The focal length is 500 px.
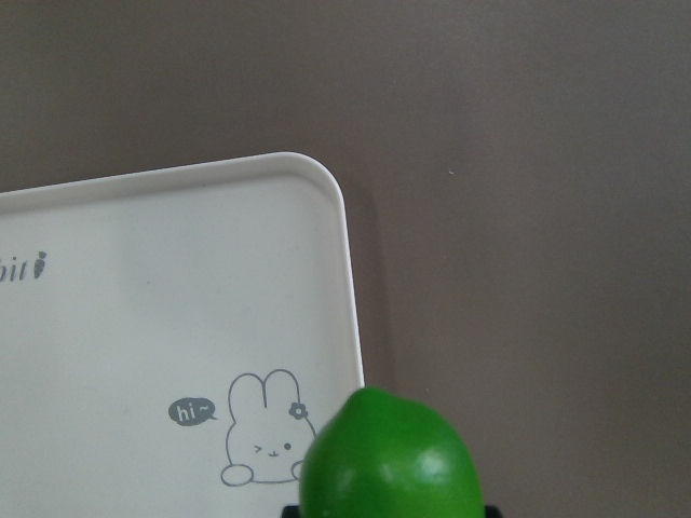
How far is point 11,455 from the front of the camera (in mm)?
307

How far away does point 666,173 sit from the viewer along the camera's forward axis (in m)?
0.27

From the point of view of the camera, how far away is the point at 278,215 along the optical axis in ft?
0.96

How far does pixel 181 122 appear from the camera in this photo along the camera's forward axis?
30.5cm

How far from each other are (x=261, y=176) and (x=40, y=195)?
139mm

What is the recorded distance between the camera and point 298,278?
0.29m

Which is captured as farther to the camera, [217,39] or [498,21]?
[217,39]

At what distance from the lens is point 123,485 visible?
0.30 m

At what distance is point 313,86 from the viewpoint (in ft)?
0.97

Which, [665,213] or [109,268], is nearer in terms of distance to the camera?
[665,213]

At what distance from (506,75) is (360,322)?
0.16 m

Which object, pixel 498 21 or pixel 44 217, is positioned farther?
pixel 44 217

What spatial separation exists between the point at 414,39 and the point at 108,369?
26.7 centimetres

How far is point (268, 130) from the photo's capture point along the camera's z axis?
0.30 m

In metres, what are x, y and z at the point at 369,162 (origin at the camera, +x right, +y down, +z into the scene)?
(0.013, -0.055, 0.288)

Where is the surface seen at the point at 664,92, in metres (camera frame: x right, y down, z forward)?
(0.171, -0.089, 0.268)

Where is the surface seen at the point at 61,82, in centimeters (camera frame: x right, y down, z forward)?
(-18.3, -11.2, 31.8)

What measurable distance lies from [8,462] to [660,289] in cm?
39.3

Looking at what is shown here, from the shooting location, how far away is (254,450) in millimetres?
286

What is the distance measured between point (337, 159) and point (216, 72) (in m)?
0.09

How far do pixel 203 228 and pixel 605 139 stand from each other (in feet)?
0.76
